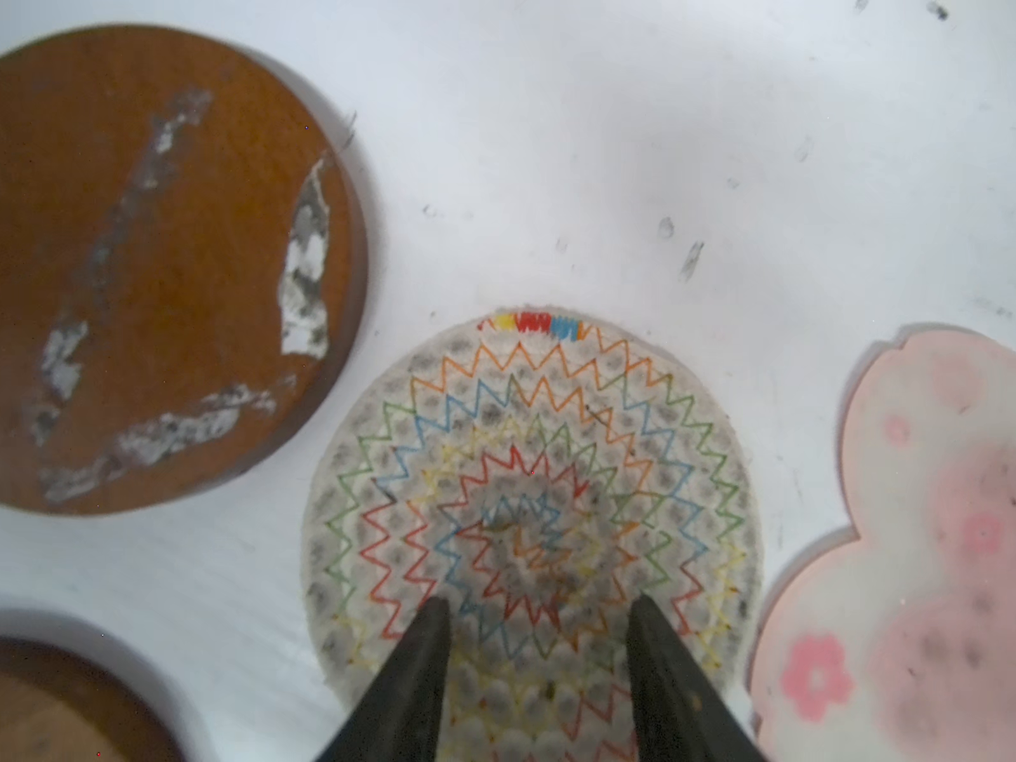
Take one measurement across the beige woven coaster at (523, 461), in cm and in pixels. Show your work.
True size ≈ 11.0 cm
Opposite edges: (301, 534), (758, 534)
Size in the image = 758 - 301 = 457 px
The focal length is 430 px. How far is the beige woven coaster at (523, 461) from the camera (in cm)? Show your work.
Depth = focal length · true size / size in the image = 430 · 11.0 / 457 = 10.4 cm
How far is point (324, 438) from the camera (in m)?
0.105
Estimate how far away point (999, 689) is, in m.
0.106
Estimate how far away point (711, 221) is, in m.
0.116
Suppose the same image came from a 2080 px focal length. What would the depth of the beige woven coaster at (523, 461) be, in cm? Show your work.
Depth = focal length · true size / size in the image = 2080 · 11.0 / 457 = 50.1 cm
